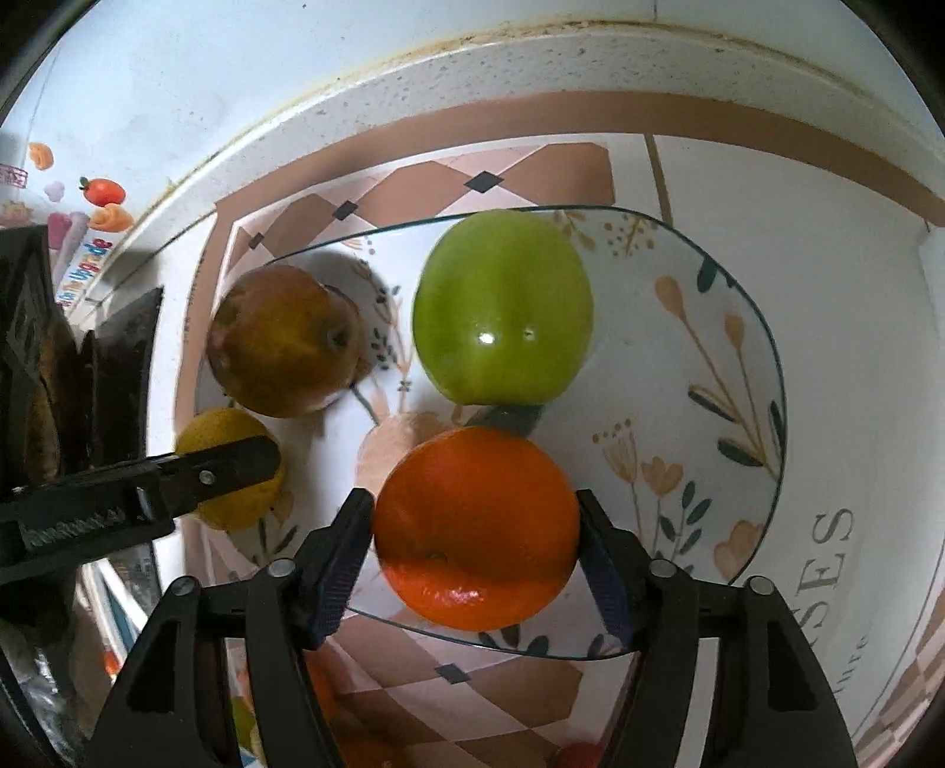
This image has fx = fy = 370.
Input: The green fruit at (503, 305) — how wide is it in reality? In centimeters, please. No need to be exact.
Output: 5 centimeters
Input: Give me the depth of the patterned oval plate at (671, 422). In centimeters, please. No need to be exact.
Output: 11 centimeters
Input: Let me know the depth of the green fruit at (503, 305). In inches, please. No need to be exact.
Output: 3 inches
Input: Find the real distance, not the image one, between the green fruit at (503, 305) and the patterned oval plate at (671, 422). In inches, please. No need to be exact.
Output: 3 inches
